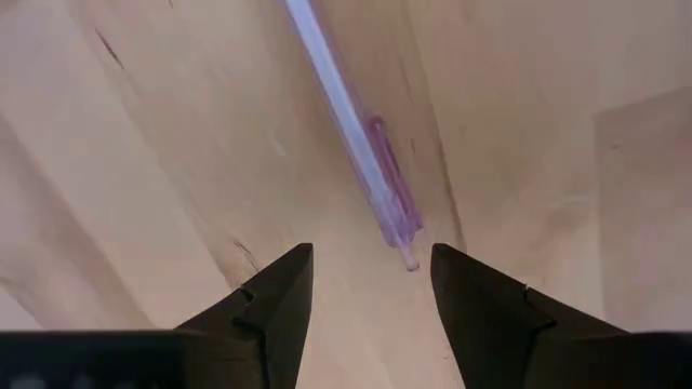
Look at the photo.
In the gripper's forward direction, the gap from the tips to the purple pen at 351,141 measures 1.1 centimetres.
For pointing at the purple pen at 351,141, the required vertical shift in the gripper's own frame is up.
